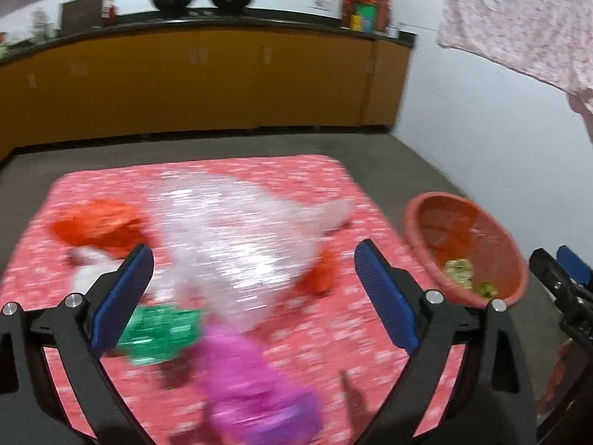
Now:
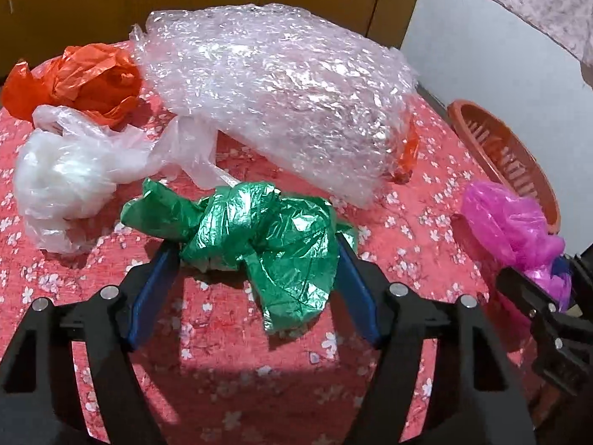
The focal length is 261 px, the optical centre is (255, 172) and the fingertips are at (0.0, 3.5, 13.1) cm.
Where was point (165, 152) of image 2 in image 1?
[159, 284]
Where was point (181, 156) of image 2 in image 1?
[167, 288]
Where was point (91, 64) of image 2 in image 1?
[111, 217]
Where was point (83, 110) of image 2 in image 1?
[106, 248]
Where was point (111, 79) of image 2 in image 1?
[125, 227]
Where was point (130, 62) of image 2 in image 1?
[135, 214]
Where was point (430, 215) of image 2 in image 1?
[342, 319]
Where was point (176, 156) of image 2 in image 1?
[164, 287]
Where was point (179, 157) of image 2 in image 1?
[166, 288]
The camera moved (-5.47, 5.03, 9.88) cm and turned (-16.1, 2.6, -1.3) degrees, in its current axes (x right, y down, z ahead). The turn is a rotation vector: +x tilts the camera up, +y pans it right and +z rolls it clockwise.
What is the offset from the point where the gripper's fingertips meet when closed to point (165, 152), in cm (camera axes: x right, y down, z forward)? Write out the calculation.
Same point in image 1: (159, 284)
Lens distortion: too large to triangulate
Depth by eye: about 13.9 cm
Right of the camera: about -5.0 cm
Down from the camera: about -1.1 cm
From the fingertips = (right, down, depth) - fingertips = (-5.0, -1.1, 13.9) - (0.0, 3.5, 13.1) = (-5.0, -4.6, 0.8) cm
If I closed now, would that point be between the fingertips? no
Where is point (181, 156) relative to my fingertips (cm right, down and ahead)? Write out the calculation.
Same point in image 1: (167, 288)
Lens distortion: too large to triangulate
Depth by eye: about 13.8 cm
Right of the camera = (x - centre x) * depth / focal length = (181 - 255) * 13.8 / 261 = -3.9 cm
Down from the camera = (y - centre y) * depth / focal length = (156 - 172) * 13.8 / 261 = -0.8 cm
From the fingertips = (right, down, depth) - fingertips = (-3.9, -0.8, 13.8) - (0.0, 3.5, 13.1) = (-3.9, -4.3, 0.7) cm
If I closed now, would that point be between the fingertips? no
